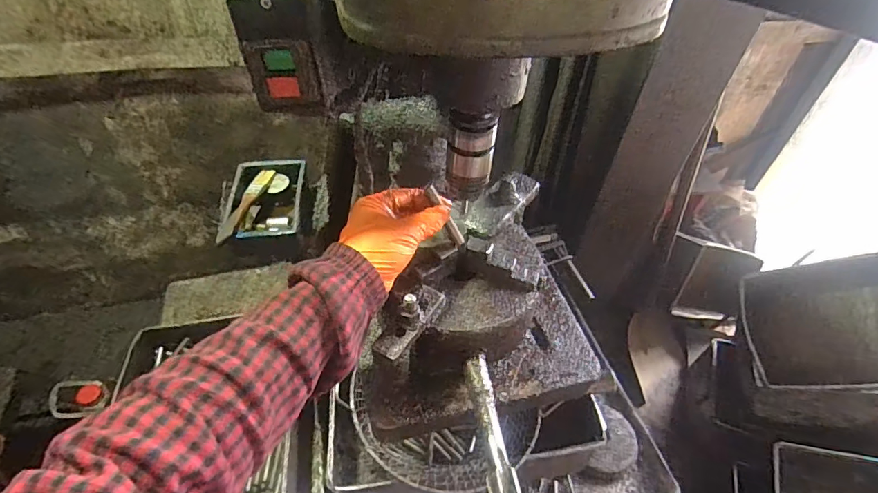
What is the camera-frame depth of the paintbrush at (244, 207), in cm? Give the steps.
Edges: (271, 170), (215, 242)
Actual span across the view ≈ 12.3 cm
Span in the image = √((271 − 215)² + (242 − 170)²) = 91 px
Focal length ≈ 470 px
Depth = focal length × actual span / span in the image = 470 × 12.3 / 91 = 63.5 cm
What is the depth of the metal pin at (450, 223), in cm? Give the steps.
Edges: (427, 185), (461, 247)
Actual span across the view ≈ 7.6 cm
Span in the image = √((461 − 427)² + (247 − 185)²) = 71 px
Depth = focal length × actual span / span in the image = 470 × 7.6 / 71 = 50.3 cm
